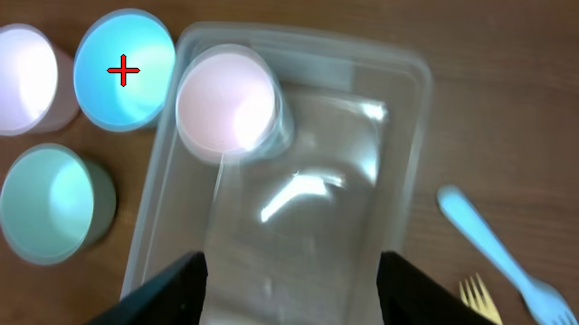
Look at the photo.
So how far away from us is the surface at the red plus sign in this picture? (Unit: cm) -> ~34.2 cm
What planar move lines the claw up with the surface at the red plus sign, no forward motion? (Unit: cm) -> left 19.4 cm; up 2.6 cm
